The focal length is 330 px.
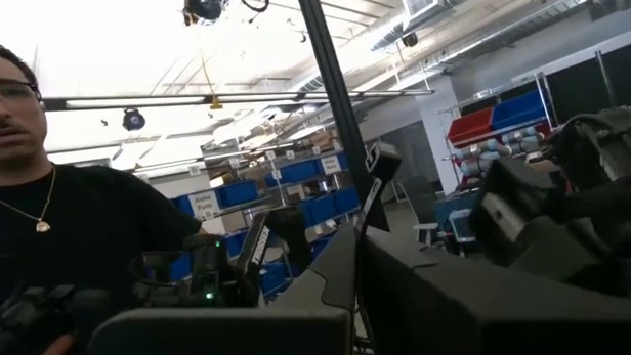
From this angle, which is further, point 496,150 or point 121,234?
point 496,150

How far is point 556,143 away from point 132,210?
0.852 meters

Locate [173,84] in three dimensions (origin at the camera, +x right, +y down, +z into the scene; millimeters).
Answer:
(-1568, -1029, 3691)

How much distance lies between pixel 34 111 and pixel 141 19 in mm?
2580

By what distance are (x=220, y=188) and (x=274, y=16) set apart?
5.892 feet

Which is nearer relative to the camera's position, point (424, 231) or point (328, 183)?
point (424, 231)

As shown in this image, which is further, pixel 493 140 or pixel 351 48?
pixel 351 48

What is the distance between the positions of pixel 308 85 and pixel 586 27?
10.988 feet

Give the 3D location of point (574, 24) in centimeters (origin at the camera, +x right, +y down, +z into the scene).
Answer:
(304.9, -181.1, 383.2)

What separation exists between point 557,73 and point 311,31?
13.560 feet

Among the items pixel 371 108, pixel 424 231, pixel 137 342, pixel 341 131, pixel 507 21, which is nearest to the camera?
pixel 137 342

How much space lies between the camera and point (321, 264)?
0.249ft

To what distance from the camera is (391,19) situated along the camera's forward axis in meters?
3.801

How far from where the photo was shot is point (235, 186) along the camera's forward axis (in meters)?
3.471

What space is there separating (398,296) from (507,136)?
3.342 metres

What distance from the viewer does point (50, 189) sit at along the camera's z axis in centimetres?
71.1

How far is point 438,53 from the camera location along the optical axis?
15.580ft

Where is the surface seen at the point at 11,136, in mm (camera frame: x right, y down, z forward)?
(-576, -77, 634)

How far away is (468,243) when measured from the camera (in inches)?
92.74

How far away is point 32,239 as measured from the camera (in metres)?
0.647

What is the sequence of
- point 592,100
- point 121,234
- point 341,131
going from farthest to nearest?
point 592,100 > point 121,234 > point 341,131

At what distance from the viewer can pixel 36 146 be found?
674 millimetres

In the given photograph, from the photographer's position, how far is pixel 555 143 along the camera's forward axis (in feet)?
1.153
